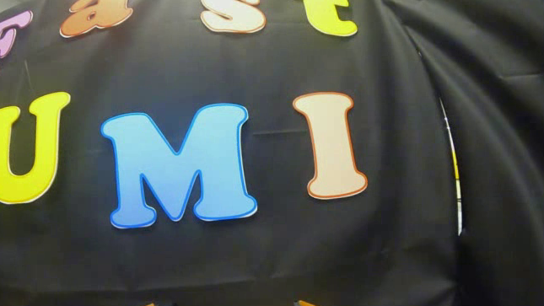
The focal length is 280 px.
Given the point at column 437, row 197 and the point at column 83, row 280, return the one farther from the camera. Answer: Looking at the point at column 437, row 197 and the point at column 83, row 280, the one further back is the point at column 437, row 197.
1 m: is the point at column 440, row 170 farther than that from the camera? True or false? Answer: false
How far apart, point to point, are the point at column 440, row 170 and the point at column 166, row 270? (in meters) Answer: Measured in 3D, the distance from the point at column 440, row 170 to the point at column 166, row 270 is 0.810 m.
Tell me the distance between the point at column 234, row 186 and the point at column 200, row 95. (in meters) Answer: Measured in 3D, the distance from the point at column 234, row 186 to the point at column 200, row 95 is 0.249 m.
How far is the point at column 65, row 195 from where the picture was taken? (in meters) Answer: The distance from the camera to the point at column 65, row 195 is 0.482 m.
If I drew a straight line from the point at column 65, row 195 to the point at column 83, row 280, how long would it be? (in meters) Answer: The distance of the point at column 65, row 195 from the point at column 83, row 280 is about 0.240 m.
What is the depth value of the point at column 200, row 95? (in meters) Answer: From the viewpoint of this photo, the point at column 200, row 95 is 0.597 m away.
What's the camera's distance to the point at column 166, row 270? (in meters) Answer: The distance between the camera and the point at column 166, row 270 comes out to 0.517 m.
